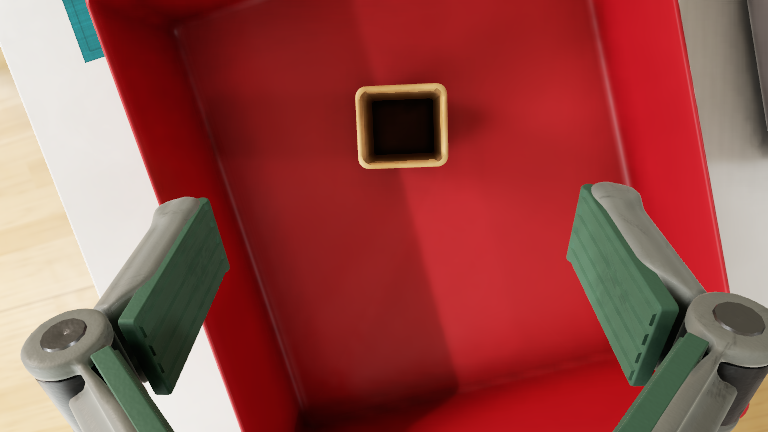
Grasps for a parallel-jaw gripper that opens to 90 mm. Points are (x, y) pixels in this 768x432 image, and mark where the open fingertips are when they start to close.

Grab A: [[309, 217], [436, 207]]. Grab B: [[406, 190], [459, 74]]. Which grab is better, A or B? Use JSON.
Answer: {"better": "B", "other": "misses"}

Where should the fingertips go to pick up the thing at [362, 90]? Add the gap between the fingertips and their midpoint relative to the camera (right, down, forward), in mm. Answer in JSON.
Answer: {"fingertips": [[344, 128], [462, 125]], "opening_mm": 72, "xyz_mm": [12, -54, 301]}

